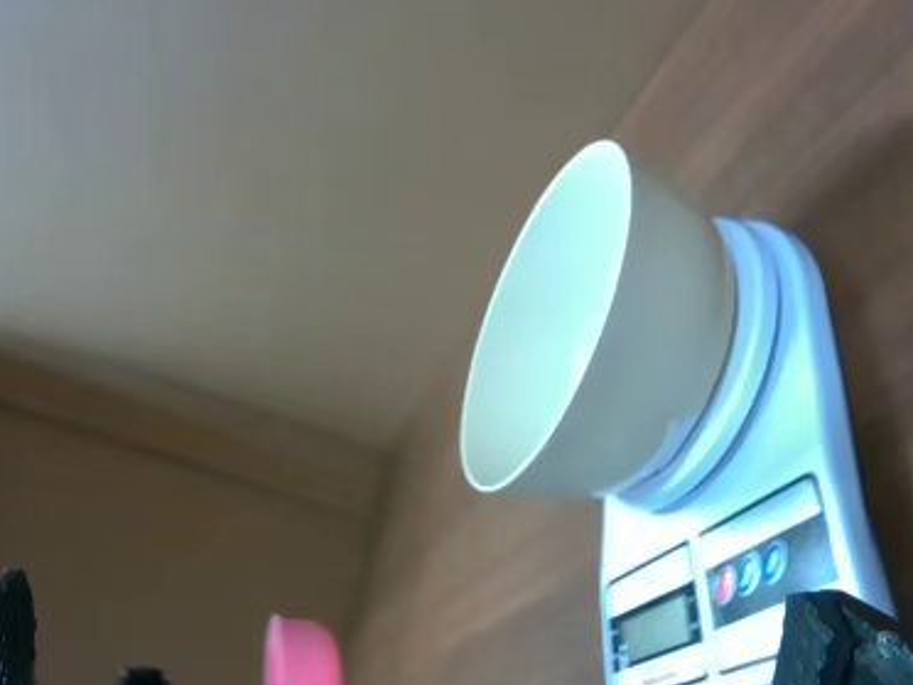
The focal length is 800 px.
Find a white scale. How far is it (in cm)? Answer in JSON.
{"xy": [735, 531], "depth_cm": 30.4}
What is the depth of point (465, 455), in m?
0.390
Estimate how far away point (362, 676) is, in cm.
87.1
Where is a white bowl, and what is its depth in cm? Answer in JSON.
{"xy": [604, 337], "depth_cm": 28.3}
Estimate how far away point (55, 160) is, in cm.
80.6
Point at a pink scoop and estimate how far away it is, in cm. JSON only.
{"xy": [305, 678], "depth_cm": 39.8}
